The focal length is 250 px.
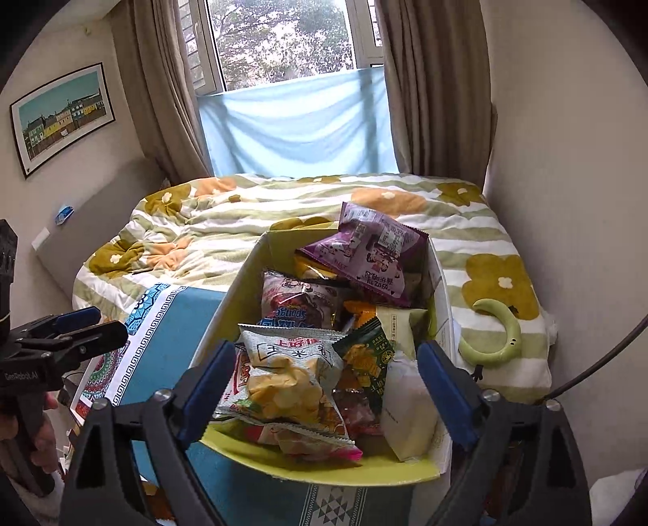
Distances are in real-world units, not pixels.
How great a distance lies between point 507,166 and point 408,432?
4.084ft

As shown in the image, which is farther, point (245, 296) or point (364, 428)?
point (245, 296)

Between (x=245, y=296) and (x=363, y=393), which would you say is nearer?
(x=363, y=393)

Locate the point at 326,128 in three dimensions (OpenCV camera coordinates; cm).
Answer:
(0.7, -89.8, 131.8)

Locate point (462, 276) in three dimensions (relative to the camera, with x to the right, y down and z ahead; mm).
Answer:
(404, 3, 647)

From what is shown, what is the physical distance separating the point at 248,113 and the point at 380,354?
164.3 cm

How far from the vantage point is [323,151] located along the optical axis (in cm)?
142.0

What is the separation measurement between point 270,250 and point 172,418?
0.33 metres

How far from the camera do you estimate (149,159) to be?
128.8cm

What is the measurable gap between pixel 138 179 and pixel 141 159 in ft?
0.56

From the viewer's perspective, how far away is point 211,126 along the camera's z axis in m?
1.35

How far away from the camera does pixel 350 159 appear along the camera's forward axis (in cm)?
143.3

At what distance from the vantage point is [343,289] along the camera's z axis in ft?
0.98

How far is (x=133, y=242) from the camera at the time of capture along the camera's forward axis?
3.206 ft

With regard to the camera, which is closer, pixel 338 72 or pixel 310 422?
pixel 310 422

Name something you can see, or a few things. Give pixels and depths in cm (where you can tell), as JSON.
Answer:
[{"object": "grey-white chip bag", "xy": [292, 364], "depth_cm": 17.9}, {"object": "flowered quilt", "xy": [284, 202], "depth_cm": 107.5}, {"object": "teal cloth", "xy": [178, 324], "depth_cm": 43.8}, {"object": "green crescent toy", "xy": [512, 331], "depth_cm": 46.4}, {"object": "open yellow-green box", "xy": [227, 308], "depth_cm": 27.8}, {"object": "curtained window", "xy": [292, 101]}]

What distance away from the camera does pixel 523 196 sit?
2.448 feet

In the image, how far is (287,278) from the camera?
0.30 meters
